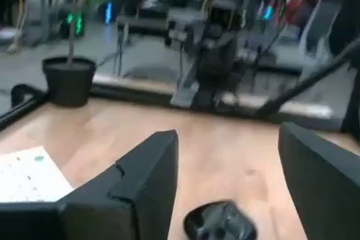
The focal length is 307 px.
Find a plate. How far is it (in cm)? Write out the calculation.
Location: (218, 224)
Opposite edges: (183, 223), (252, 223)
Apparent size = 252 - 183 = 69 px
Real size ≈ 8.8 cm
Depth = focal length · real size / apparent size = 307 · 8.8 / 69 = 39.2 cm
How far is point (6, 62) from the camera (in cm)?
352.2
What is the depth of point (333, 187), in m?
0.07
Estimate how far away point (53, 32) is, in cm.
417.6
